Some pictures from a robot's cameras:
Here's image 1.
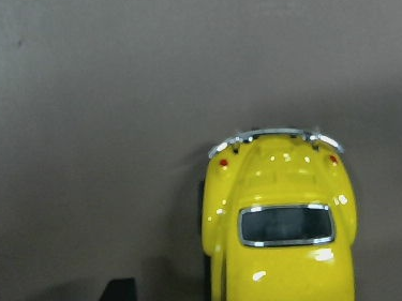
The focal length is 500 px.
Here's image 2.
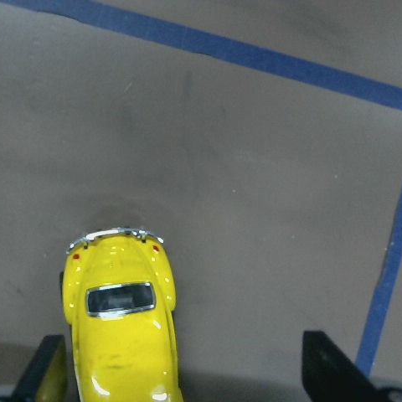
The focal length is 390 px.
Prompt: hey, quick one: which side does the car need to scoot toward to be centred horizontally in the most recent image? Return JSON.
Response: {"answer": "right"}

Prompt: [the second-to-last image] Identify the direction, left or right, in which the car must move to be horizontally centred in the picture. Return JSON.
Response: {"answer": "left"}

